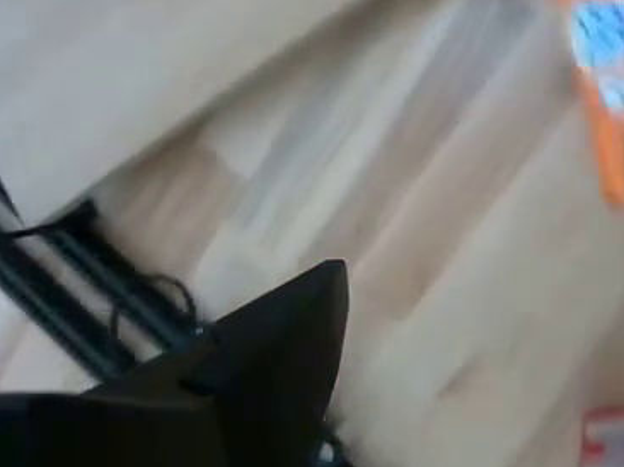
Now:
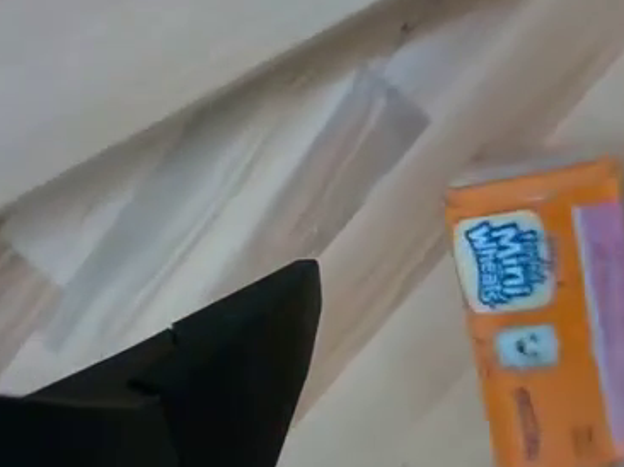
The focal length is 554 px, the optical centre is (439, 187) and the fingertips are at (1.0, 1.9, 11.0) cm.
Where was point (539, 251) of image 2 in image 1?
out of view
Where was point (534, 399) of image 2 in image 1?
out of view
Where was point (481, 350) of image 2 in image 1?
[593, 101]
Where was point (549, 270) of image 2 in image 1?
out of view
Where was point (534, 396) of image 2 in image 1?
out of view
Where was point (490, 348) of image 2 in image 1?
[596, 96]
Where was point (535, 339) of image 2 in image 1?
out of view
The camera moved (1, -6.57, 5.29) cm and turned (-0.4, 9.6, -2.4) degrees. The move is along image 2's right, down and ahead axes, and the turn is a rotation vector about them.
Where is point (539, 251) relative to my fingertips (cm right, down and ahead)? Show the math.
In image 1: out of view, so can't triangulate
Depth ~ 12.6 cm
Right of the camera = (x - centre x) * depth / focal length = (539 - 439) * 12.6 / 554 = 2.3 cm
Down from the camera = (y - centre y) * depth / focal length = (251 - 187) * 12.6 / 554 = 1.5 cm
From the fingertips = (right, down, depth) - fingertips = (2.3, 1.5, 12.6) - (1.0, 1.9, 11.0) = (1.3, -0.4, 1.6) cm
Is that point where the fingertips would close? no
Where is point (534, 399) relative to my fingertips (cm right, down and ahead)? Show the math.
In image 1: out of view, so can't triangulate
Depth ~ 12.8 cm
Right of the camera = (x - centre x) * depth / focal length = (534 - 439) * 12.8 / 554 = 2.2 cm
Down from the camera = (y - centre y) * depth / focal length = (399 - 187) * 12.8 / 554 = 4.9 cm
From the fingertips = (right, down, depth) - fingertips = (2.2, 4.9, 12.8) - (1.0, 1.9, 11.0) = (1.2, 3.0, 1.8) cm
Is that point where the fingertips would close? no
